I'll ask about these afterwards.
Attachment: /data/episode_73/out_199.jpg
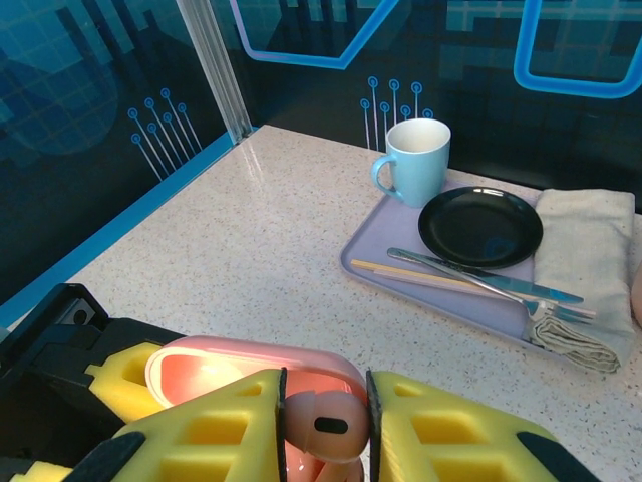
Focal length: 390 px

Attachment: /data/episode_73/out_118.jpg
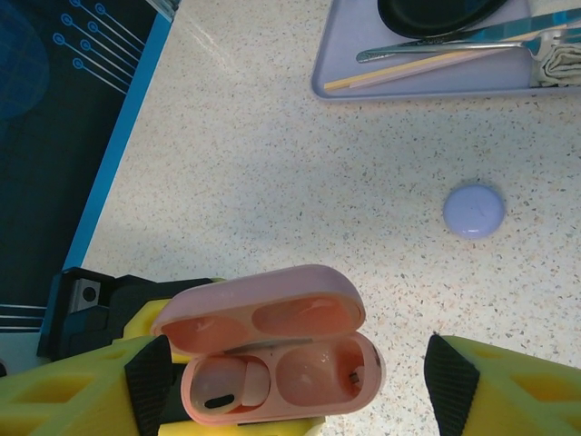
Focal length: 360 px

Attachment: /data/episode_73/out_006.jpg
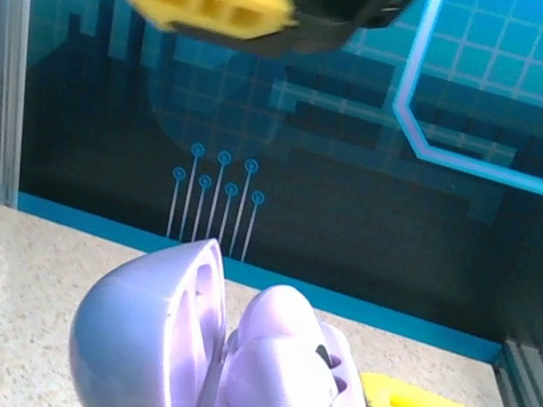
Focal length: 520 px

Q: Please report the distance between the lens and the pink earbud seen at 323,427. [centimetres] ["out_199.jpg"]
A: Somewhere near 8.4 centimetres.
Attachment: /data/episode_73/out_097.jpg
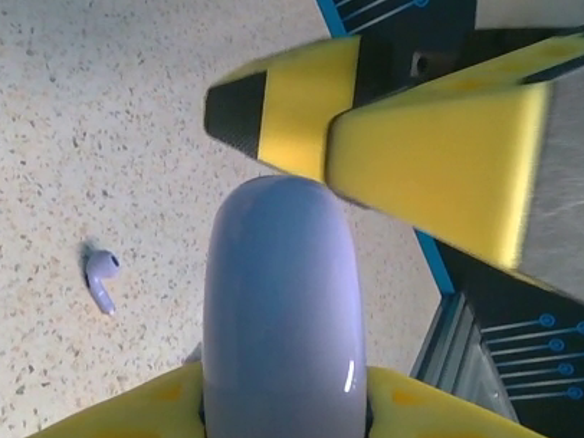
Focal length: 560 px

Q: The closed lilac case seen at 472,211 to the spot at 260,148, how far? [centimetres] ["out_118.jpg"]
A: 27.5 centimetres
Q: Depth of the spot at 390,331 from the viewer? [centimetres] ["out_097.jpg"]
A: The camera is 55.0 centimetres from the spot at 390,331.
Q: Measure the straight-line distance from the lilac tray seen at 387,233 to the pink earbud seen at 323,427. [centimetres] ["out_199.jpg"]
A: roughly 47.4 centimetres
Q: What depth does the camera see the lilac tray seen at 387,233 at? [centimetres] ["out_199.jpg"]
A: The lilac tray seen at 387,233 sits about 54.6 centimetres away.
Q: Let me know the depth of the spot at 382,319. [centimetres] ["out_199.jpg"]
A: Looks like 46.0 centimetres.
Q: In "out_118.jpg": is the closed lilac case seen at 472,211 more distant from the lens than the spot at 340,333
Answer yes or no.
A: Yes
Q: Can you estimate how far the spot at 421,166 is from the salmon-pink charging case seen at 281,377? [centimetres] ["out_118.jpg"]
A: About 31.1 centimetres apart.
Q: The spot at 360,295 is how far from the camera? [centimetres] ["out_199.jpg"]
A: That's 48.9 centimetres.
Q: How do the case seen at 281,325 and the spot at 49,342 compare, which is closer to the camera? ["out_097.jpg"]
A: The case seen at 281,325 is closer to the camera.
